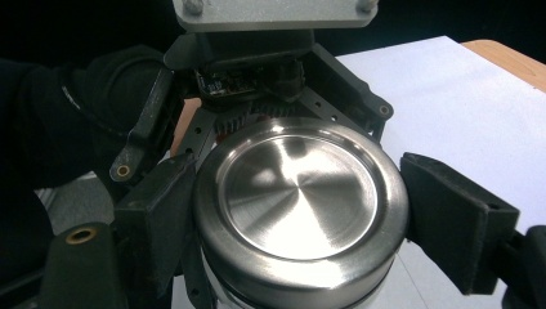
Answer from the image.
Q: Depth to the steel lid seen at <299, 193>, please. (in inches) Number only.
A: 3.2
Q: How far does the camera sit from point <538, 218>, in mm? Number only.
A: 257
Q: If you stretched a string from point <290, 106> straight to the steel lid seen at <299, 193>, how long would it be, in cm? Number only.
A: 6.2
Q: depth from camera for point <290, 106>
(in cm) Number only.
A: 13.3
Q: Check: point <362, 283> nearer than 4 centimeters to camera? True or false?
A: False.
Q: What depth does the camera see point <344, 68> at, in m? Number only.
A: 0.137
